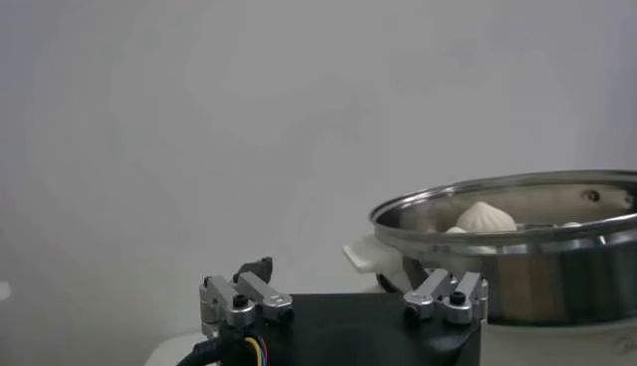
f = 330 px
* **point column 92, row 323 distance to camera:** 628 mm
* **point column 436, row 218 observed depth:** 483 mm
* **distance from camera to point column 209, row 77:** 606 mm
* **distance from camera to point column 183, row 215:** 628 mm
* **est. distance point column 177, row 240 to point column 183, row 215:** 51 mm
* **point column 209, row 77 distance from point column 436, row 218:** 470 mm
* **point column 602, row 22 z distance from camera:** 700 mm
